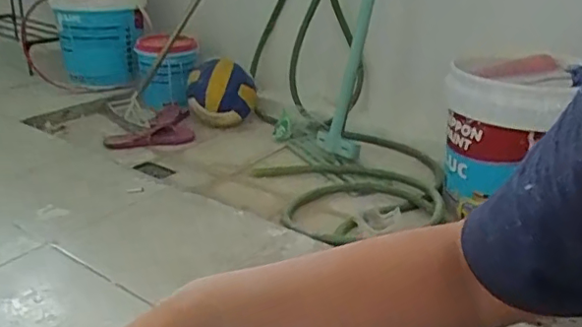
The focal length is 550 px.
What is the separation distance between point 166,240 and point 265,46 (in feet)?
2.166

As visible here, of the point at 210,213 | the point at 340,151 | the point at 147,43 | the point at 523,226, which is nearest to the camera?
the point at 523,226

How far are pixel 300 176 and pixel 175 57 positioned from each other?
0.543 metres

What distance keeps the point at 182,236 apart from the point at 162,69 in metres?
0.759

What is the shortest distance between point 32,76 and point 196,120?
27.03 inches

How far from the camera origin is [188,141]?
4.802 feet

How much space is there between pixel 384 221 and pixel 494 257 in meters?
0.719

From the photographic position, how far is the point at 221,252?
0.905 meters

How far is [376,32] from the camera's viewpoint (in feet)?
4.272

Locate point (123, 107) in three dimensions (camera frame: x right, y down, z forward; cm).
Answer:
(-48.2, -16.0, 157.8)

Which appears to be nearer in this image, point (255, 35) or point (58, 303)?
point (58, 303)

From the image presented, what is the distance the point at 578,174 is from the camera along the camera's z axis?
285mm

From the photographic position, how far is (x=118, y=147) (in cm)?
142.0

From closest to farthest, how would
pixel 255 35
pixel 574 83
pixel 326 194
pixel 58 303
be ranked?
pixel 58 303 < pixel 574 83 < pixel 326 194 < pixel 255 35

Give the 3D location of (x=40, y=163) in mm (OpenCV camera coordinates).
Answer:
(-575, -1, 1262)

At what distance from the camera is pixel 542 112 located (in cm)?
88.9

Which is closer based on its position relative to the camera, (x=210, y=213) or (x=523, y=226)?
(x=523, y=226)

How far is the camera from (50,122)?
1.703m

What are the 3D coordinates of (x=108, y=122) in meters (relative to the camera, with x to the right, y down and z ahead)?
(-0.521, -0.117, 1.570)

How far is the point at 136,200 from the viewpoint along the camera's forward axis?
1100 millimetres

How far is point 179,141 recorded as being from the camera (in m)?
1.456

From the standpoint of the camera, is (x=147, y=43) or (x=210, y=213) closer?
(x=210, y=213)

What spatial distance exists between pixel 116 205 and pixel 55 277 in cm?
25.5
